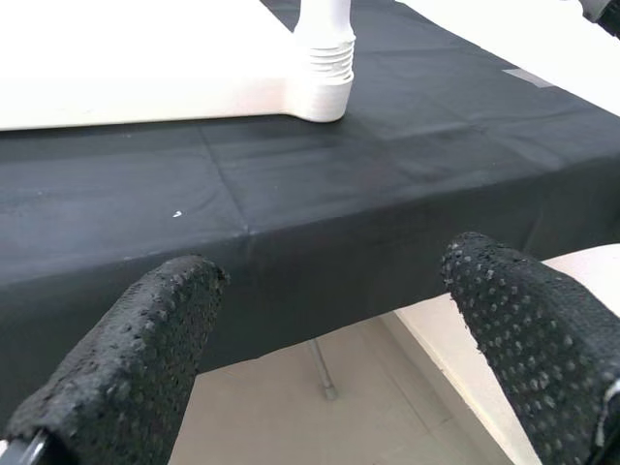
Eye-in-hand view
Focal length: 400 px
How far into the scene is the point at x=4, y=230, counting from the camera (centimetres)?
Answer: 22
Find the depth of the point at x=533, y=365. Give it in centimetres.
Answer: 7
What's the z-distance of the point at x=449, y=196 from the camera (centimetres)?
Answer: 30
